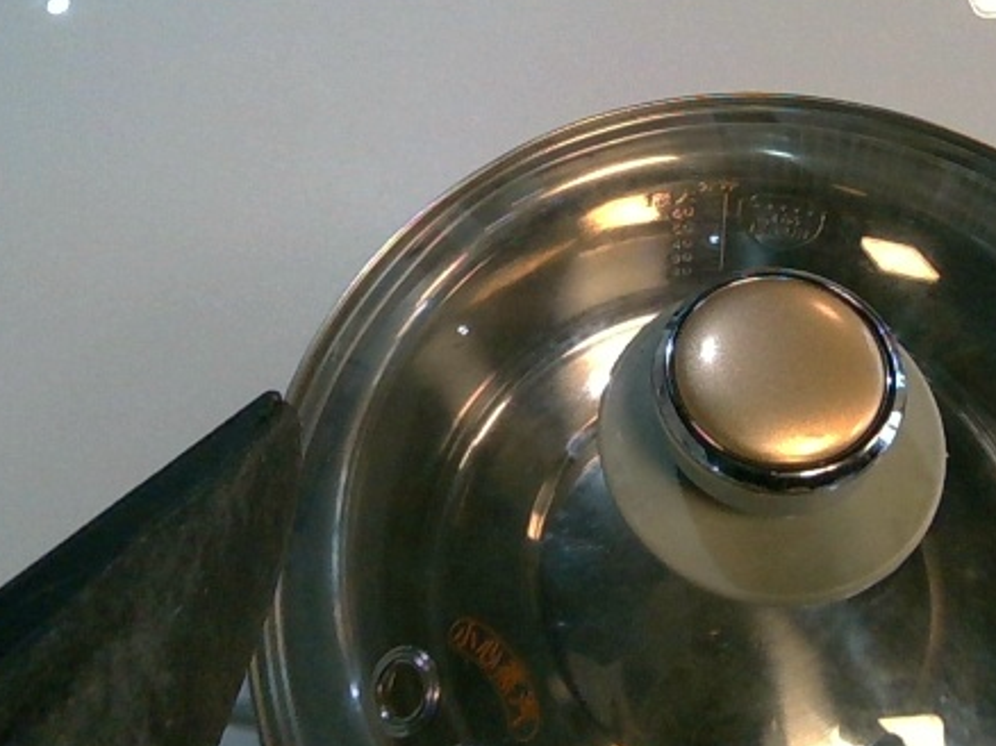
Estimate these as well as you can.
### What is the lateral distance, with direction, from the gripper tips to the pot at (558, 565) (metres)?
0.017 m to the left.

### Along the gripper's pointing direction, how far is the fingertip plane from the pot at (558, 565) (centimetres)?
13.1 cm.

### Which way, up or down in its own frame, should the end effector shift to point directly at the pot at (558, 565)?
Down.

